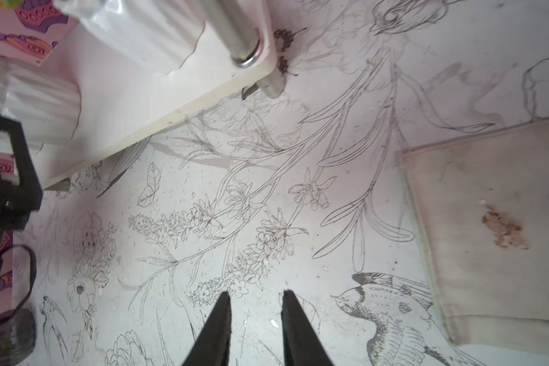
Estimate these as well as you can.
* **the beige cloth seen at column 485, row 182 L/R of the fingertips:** right
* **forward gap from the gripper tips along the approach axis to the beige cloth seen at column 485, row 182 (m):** 0.07
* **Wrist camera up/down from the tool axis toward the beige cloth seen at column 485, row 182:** up
